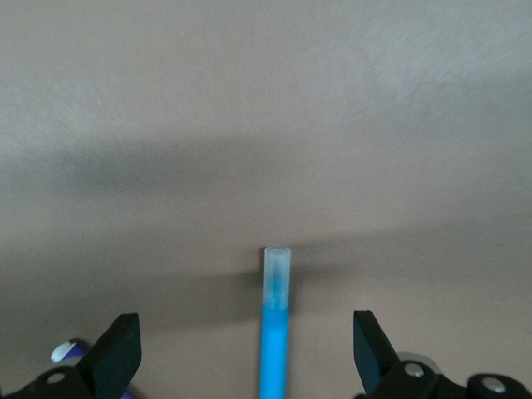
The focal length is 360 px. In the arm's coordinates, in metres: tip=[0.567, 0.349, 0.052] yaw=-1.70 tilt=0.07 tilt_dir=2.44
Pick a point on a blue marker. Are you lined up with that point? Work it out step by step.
Blue marker: pixel (278, 258)
Going straight down, the gripper lands at: (255, 269)
Error right in the picture ≈ 0.014 m
Error up in the picture ≈ 0.009 m
Picture right, in the arm's axes = (cos(yaw), sin(yaw)) = (cos(-1.70), sin(-1.70)) = (-0.129, -0.992)
Picture up, in the arm's axes = (-sin(yaw), cos(yaw)) = (0.992, -0.129)
Move = error right * picture right + error up * picture up = 0.014 * (-0.129, -0.992) + 0.009 * (0.992, -0.129) = (0.007, -0.015) m
New position = tip + move = (0.567, 0.349) + (0.007, -0.015) = (0.574, 0.334) m
Length of the move = sqrt(0.007^2 + (-0.015)^2) = 0.017 m
Lined up (within 0.02 m)? 0.017 < 0.02, so yes
